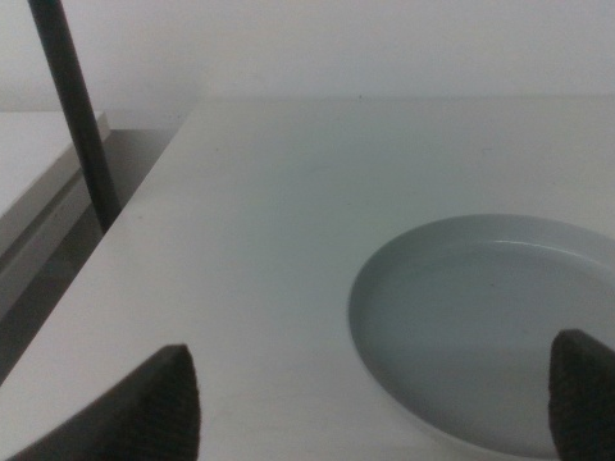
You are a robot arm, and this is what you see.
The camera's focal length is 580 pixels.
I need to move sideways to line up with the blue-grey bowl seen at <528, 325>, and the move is 8.9 cm right.
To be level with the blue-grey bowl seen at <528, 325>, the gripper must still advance 17.9 cm.
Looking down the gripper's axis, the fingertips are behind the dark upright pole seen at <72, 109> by 30.8 cm.
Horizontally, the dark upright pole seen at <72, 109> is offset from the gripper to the left.
